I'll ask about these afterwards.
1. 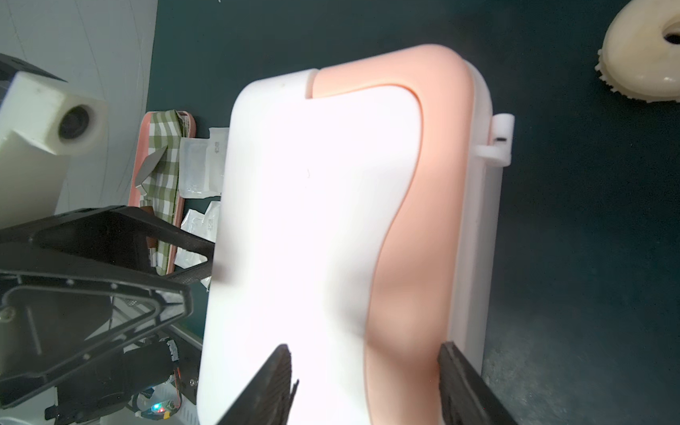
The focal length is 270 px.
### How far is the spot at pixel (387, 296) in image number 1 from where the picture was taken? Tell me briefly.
Estimated at 4.0 in.

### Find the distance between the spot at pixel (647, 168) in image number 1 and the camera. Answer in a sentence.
Its depth is about 6.6 in.

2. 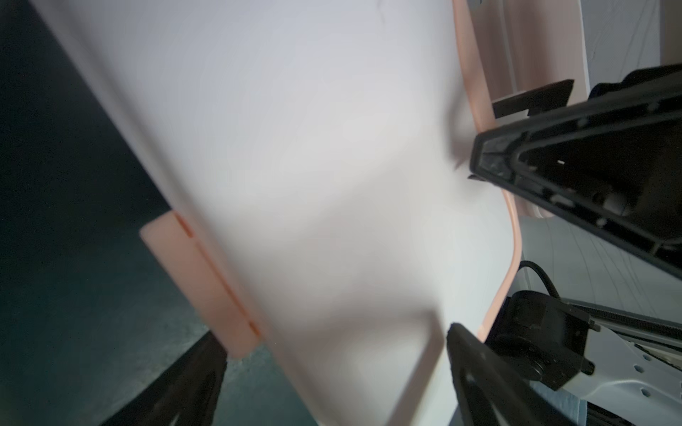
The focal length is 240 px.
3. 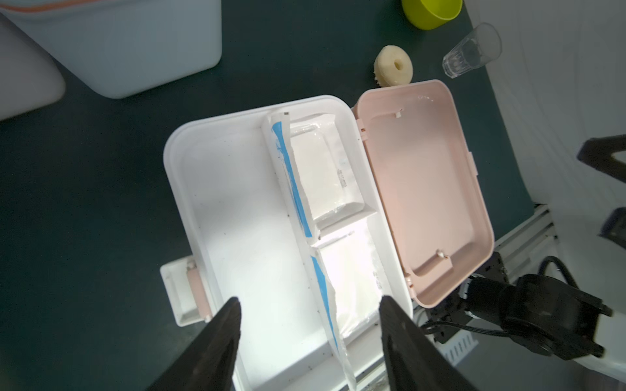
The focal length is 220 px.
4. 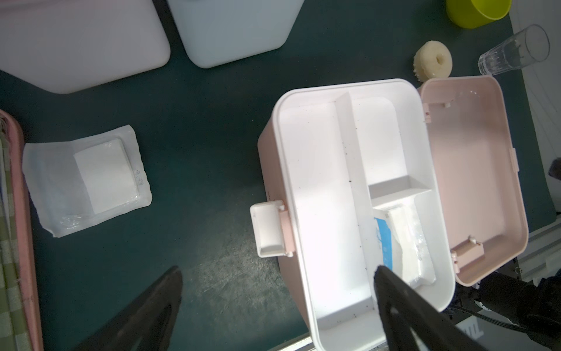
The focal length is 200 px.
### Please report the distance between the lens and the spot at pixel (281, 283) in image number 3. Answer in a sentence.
I'd estimate 7.5 in.

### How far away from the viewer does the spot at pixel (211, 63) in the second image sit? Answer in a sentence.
The depth is 1.8 in.

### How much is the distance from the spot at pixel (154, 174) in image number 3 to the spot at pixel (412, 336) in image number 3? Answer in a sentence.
I'd say 11.4 in.

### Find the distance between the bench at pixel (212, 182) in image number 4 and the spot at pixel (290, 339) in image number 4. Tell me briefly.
Around 9.4 in.

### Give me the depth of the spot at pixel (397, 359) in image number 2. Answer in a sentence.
That's 3.2 in.

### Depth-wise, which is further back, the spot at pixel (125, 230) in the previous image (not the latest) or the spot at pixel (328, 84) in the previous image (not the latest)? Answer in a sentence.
It would be the spot at pixel (328, 84) in the previous image (not the latest).

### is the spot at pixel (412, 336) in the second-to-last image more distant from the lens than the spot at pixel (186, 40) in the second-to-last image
No

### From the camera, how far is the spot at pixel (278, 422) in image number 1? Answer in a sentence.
It's 3.4 in away.

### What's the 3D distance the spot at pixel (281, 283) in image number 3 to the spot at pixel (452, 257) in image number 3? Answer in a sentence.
I get 8.6 in.

